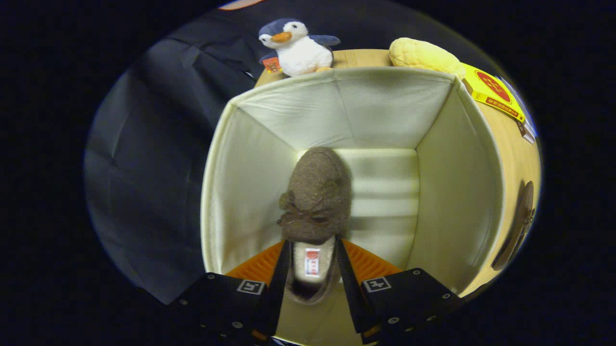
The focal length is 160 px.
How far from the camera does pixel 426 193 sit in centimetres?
15.9

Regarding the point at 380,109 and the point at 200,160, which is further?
the point at 200,160

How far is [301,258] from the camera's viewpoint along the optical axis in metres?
0.130

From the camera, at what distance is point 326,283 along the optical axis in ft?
0.386

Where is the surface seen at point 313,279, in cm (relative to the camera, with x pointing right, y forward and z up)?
(0.0, 12.1, -10.8)

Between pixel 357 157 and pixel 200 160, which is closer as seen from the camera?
pixel 357 157

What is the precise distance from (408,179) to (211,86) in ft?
2.543

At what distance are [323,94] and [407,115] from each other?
8.0cm

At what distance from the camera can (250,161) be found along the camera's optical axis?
5.60 inches

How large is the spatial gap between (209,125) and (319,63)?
0.574m

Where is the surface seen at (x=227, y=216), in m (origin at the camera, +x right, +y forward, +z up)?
(-0.072, 0.117, -0.037)

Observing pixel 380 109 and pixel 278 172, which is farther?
pixel 278 172

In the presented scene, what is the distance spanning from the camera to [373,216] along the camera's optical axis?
204 millimetres

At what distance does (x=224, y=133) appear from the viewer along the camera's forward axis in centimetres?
11.7

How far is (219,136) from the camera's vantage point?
11.4 centimetres

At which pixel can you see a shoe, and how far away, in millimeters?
(315, 197), 154 millimeters

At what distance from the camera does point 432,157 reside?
0.138m

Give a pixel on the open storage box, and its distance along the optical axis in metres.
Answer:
[250, 158], 0.142 metres

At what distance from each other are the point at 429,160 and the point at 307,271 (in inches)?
7.43
